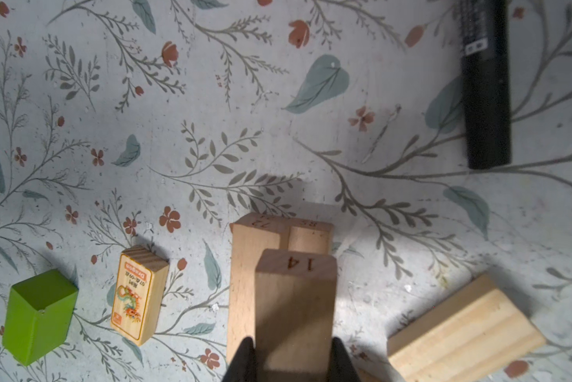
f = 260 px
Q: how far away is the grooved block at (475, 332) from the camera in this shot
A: 11.6 centimetres
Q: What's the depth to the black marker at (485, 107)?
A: 10.1 centimetres
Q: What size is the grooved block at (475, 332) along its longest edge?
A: 5.8 centimetres
